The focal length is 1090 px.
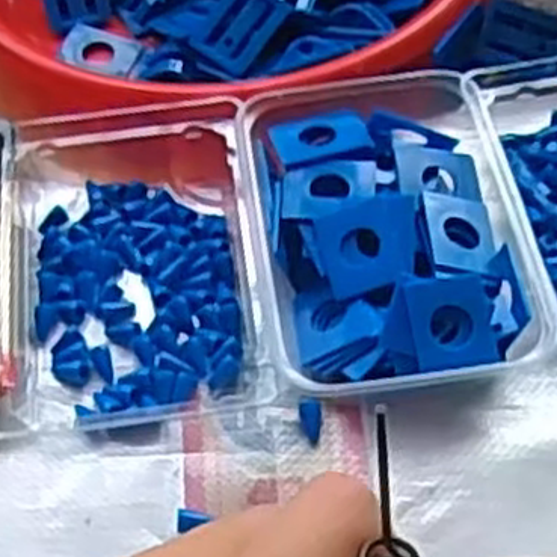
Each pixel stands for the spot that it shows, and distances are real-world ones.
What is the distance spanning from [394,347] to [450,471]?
0.05m

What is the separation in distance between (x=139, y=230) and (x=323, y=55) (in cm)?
12.5

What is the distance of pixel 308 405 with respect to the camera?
0.45 m

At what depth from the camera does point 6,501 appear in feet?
1.44

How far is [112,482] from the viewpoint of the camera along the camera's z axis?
442 millimetres

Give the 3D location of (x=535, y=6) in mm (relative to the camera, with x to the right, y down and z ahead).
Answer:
(134, -142, 587)

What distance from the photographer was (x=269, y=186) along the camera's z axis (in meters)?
0.49

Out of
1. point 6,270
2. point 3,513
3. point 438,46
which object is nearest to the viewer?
point 3,513

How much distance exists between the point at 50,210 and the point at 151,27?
0.14 meters

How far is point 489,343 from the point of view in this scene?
0.44 meters

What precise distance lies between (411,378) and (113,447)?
0.414 feet

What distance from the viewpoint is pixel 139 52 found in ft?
1.93

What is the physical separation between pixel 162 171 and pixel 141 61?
65 millimetres

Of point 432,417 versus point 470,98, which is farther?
point 470,98

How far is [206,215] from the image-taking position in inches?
20.36

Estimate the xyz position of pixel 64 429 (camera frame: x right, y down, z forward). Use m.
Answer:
(-0.090, 0.064, 0.454)

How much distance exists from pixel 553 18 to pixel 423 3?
0.07 m

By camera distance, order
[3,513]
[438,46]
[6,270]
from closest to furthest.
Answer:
[3,513] → [6,270] → [438,46]

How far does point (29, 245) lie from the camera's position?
51.2cm

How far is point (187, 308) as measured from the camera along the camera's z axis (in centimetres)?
48.1

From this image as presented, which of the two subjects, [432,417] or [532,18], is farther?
[532,18]

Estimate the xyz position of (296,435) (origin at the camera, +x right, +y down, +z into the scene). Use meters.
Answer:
(0.007, 0.065, 0.446)

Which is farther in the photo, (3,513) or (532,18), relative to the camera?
(532,18)
